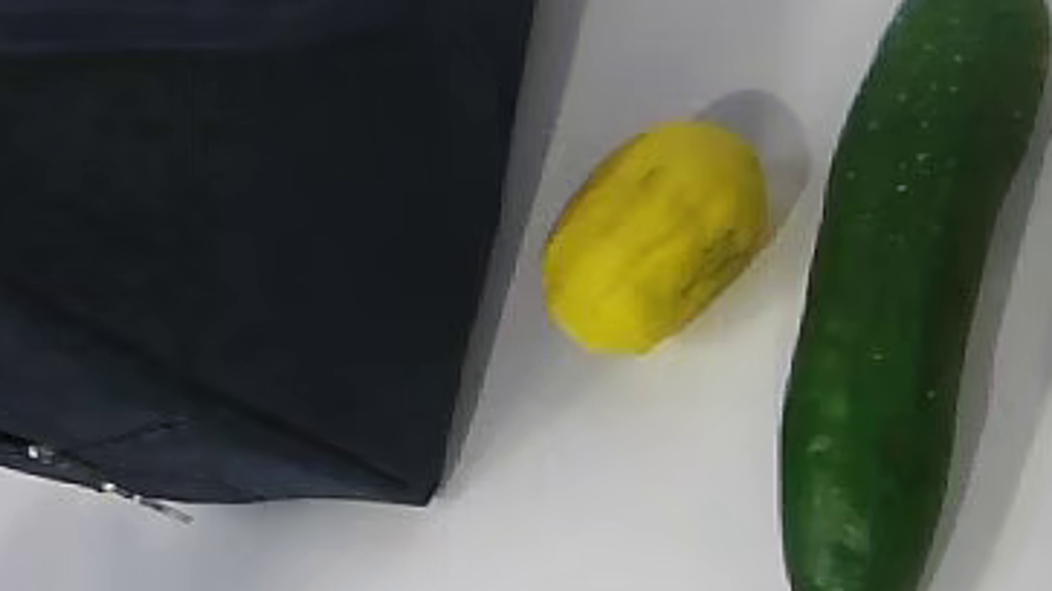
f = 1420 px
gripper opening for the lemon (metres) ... 0.047
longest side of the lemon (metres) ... 0.068
